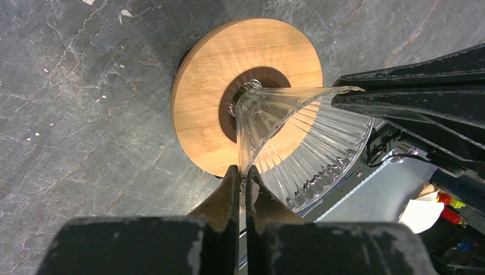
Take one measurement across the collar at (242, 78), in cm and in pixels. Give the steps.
Real size ≈ 10.6 cm
Opposite edges: (178, 137), (296, 30)
Size in pixels = √((296 - 178)² + (137 - 30)²) = 159 px
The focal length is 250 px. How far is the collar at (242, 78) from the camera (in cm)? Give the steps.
Distance from the camera = focal length × real size / size in pixels = 250 × 10.6 / 159 = 16.7 cm
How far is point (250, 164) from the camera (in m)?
0.117
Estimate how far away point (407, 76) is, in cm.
10.5
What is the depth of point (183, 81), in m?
0.146
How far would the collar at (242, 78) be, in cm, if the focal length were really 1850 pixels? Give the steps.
Distance from the camera = focal length × real size / size in pixels = 1850 × 10.6 / 159 = 123.3 cm
